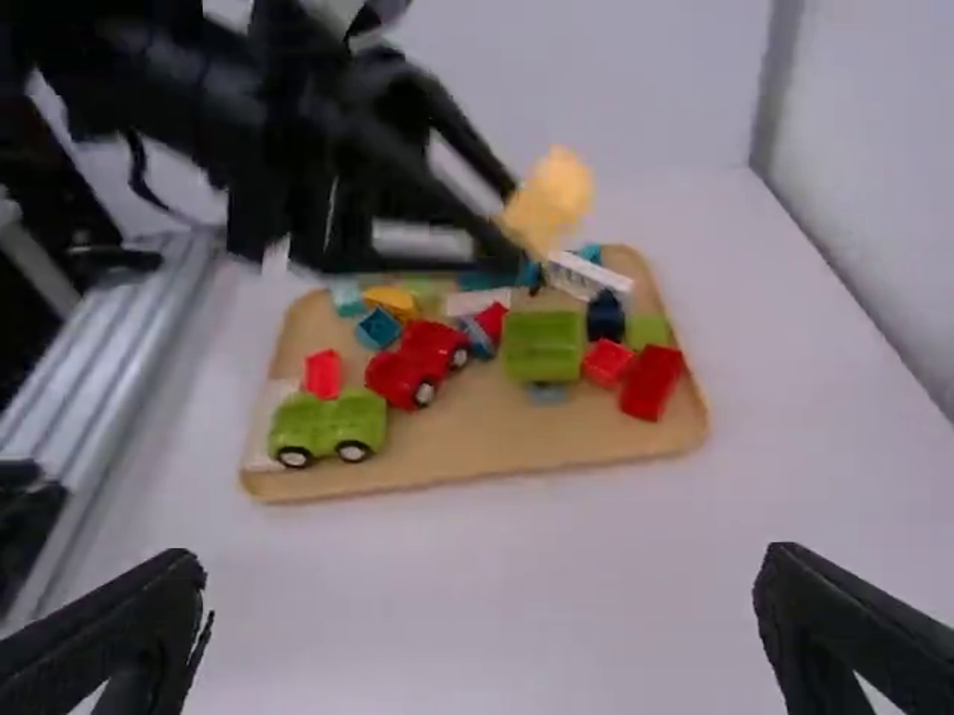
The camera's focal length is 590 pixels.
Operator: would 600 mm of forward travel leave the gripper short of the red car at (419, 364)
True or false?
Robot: False
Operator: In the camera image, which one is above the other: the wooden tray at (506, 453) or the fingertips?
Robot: The wooden tray at (506, 453)
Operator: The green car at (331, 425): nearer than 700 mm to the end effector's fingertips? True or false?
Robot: True
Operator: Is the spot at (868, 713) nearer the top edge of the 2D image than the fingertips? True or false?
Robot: False
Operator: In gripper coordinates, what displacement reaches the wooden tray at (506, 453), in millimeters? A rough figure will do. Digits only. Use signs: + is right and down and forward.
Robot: [+19, +193, +316]
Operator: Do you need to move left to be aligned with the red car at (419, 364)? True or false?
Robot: True
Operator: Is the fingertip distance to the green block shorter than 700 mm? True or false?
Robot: True
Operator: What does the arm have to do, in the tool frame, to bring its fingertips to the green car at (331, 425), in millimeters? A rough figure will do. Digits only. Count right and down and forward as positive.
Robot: [-124, +184, +343]
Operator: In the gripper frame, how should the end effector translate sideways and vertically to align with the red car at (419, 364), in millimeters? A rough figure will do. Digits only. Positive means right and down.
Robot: [-54, +150]
